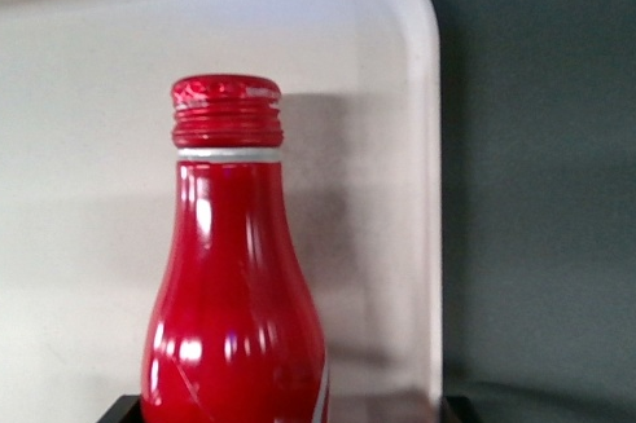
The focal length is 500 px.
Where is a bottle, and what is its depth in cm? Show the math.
Location: (236, 348)
Edges: (154, 309), (315, 309)
Span in the image = 315 - 154 = 161 px
True span ~ 4.2 cm
Distance = focal length * true span / span in the image = 500 * 4.2 / 161 = 13.0 cm
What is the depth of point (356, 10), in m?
0.15
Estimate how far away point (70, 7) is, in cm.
16.8
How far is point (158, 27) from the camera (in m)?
0.16
